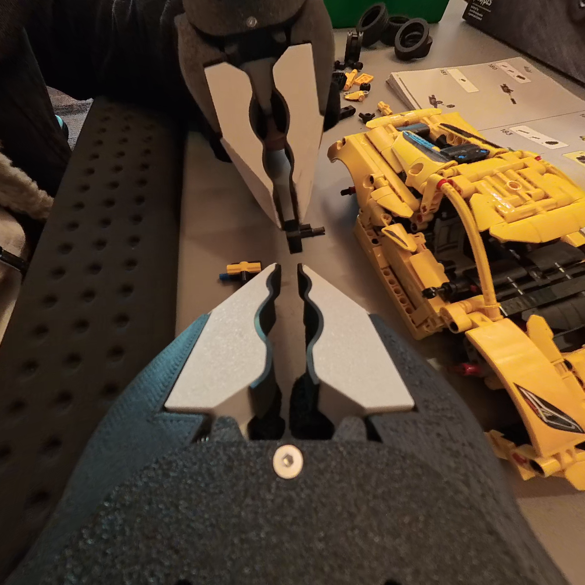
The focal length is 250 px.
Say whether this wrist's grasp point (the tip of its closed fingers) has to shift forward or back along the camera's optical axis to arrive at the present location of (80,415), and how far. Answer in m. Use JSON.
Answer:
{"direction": "back", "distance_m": 0.022}

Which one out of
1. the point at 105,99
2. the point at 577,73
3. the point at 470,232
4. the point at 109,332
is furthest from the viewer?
the point at 577,73

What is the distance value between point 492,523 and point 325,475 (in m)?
0.031

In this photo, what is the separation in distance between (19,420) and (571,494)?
0.290 metres

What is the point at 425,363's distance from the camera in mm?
75

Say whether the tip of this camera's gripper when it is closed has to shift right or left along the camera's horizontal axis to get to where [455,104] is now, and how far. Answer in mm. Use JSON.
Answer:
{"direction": "right", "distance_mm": 192}

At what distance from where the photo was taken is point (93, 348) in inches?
5.78

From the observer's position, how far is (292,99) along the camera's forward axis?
0.480 feet

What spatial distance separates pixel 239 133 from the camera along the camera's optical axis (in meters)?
0.147

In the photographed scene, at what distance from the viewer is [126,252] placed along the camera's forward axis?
7.05 inches

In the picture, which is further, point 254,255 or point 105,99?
point 105,99

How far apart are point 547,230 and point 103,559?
0.630ft

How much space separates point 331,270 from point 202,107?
13.4 centimetres

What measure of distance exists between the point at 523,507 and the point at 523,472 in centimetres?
2.8

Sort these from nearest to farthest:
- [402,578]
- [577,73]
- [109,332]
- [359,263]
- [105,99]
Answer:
1. [402,578]
2. [109,332]
3. [359,263]
4. [105,99]
5. [577,73]

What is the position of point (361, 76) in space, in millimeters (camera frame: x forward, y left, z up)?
(325, -92, 286)

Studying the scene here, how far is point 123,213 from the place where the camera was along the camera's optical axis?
0.643 feet

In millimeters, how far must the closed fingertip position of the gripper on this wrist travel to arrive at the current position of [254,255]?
59

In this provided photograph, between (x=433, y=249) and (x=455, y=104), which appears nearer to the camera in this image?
(x=433, y=249)

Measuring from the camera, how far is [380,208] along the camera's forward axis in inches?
6.58

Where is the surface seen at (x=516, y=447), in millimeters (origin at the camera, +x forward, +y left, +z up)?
(116, -105, -73)

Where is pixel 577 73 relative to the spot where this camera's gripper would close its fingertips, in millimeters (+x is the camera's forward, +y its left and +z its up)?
(154, -357, 259)

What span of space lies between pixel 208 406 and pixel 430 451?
0.175 ft

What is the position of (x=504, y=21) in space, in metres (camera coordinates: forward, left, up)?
(0.357, -0.308, 0.394)

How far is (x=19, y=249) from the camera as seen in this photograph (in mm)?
190

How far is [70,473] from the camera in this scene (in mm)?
119
